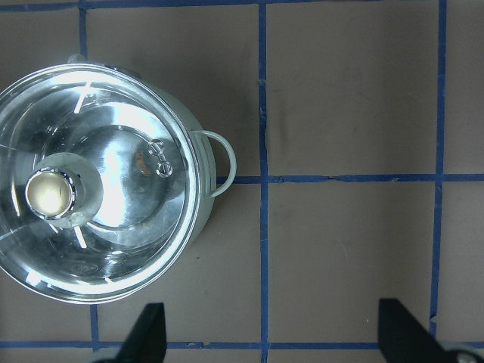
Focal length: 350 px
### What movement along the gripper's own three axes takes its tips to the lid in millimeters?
left 145, up 39 and forward 167

